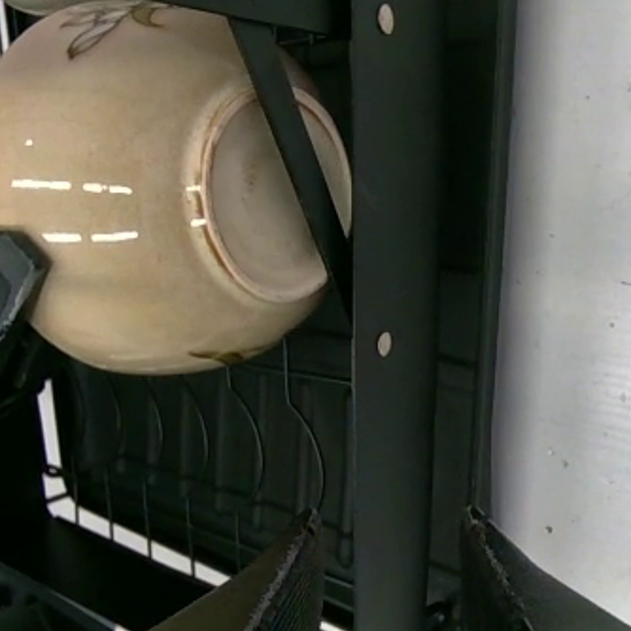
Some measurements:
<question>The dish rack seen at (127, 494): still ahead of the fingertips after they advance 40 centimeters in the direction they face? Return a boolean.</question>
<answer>false</answer>
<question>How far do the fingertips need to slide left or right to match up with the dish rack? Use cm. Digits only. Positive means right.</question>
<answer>-16.4</answer>
